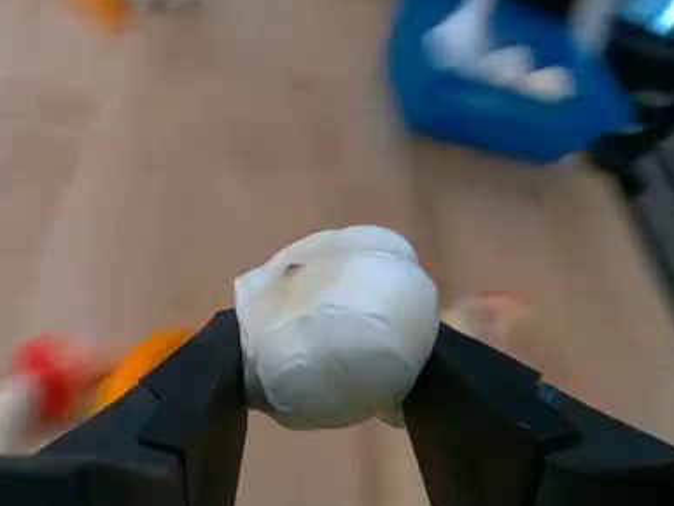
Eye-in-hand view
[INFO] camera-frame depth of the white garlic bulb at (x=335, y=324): 8 cm
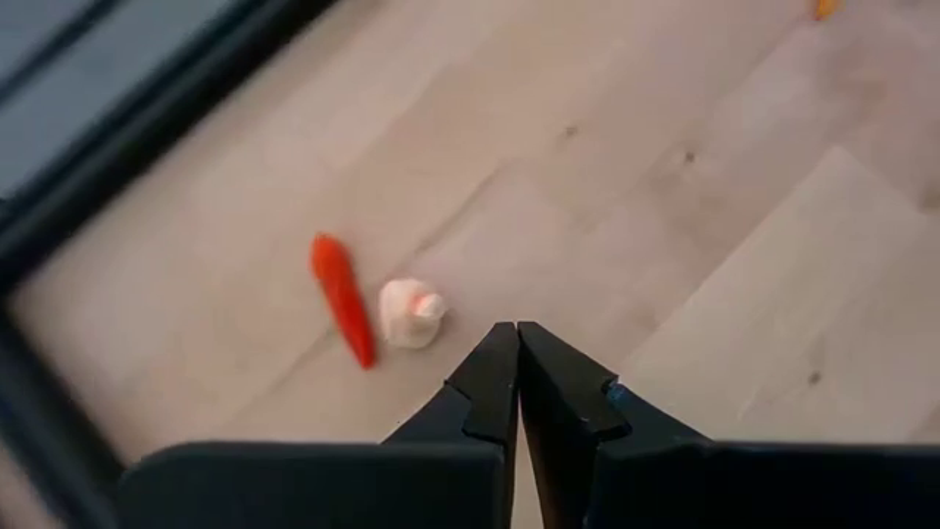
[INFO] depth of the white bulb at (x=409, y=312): 19 cm
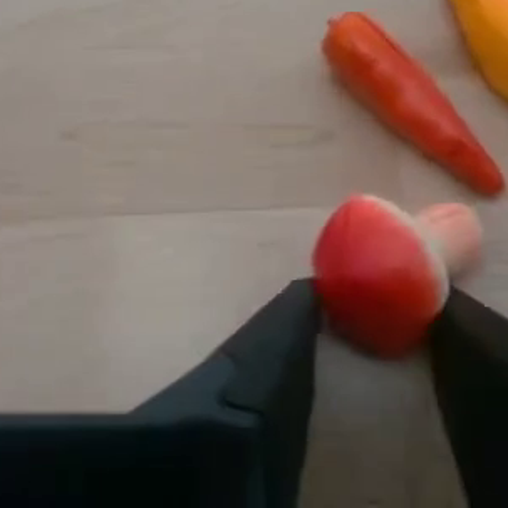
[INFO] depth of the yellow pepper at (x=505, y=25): 13 cm
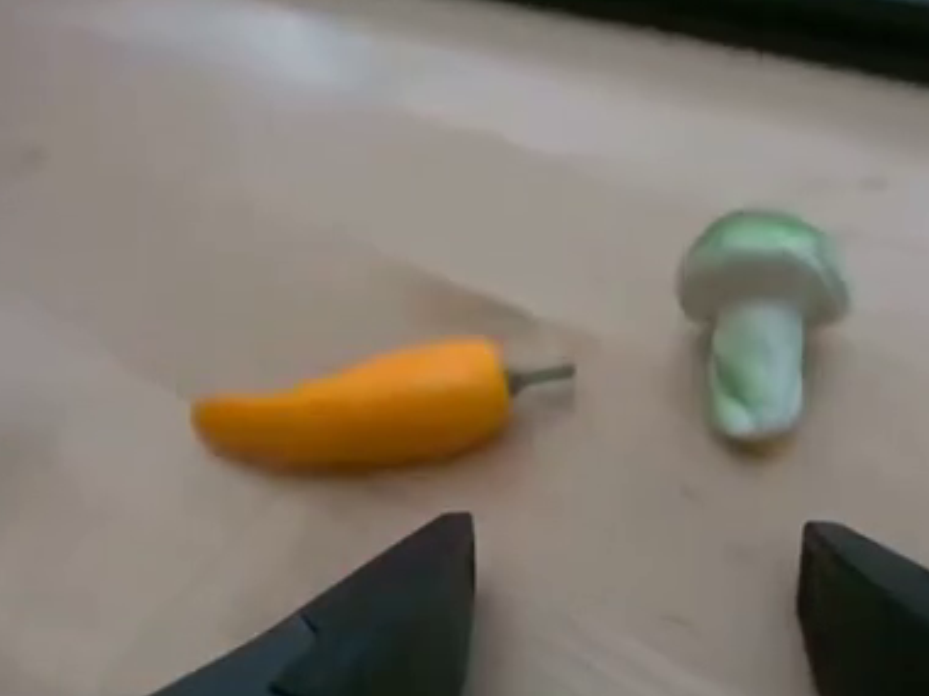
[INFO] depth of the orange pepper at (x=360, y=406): 12 cm
